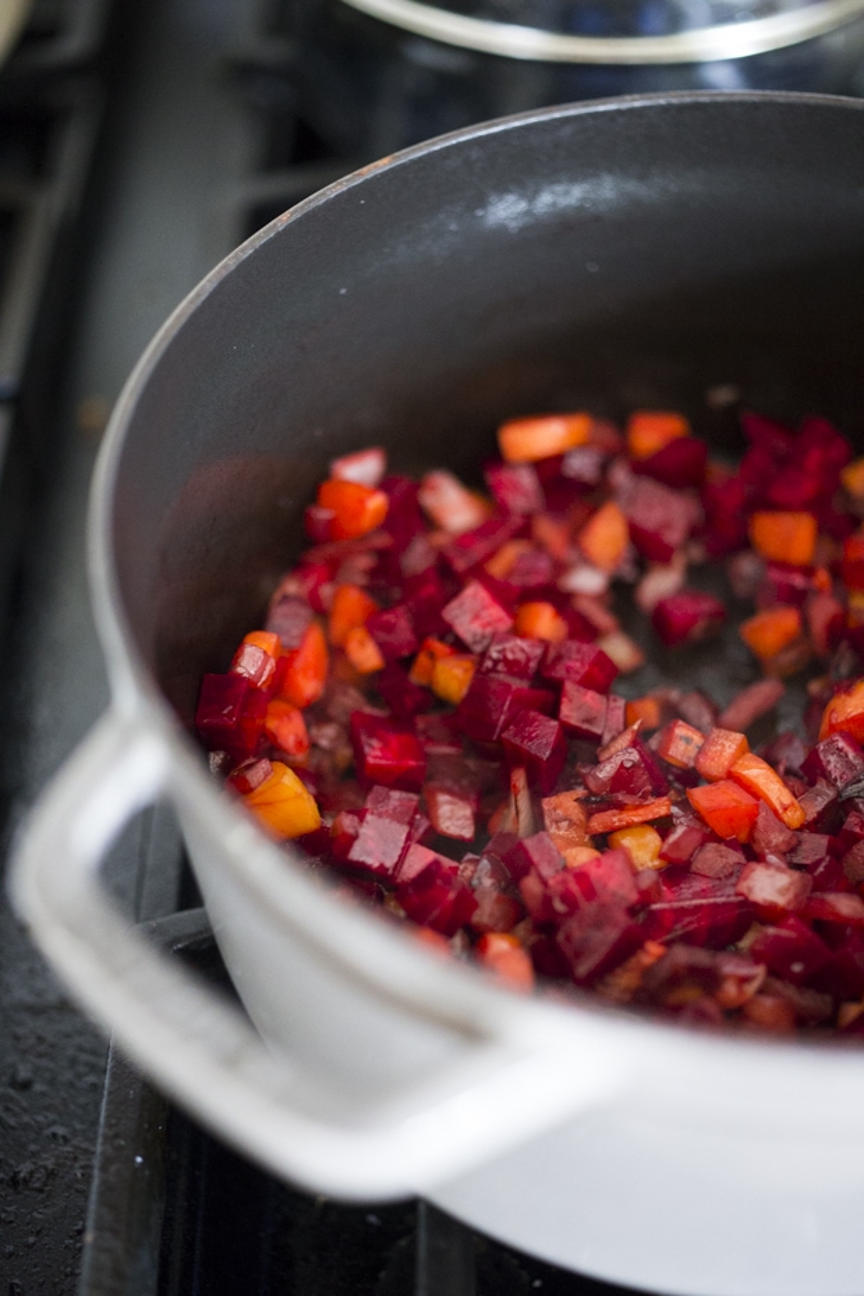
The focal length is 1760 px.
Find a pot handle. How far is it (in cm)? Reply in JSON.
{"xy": [227, 1041], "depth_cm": 29.1}
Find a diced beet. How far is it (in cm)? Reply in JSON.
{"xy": [698, 913], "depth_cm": 38.6}
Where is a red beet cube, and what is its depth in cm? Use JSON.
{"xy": [598, 939], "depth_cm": 37.4}
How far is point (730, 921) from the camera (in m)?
0.389
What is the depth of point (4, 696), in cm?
48.4
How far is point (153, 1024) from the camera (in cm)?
28.8
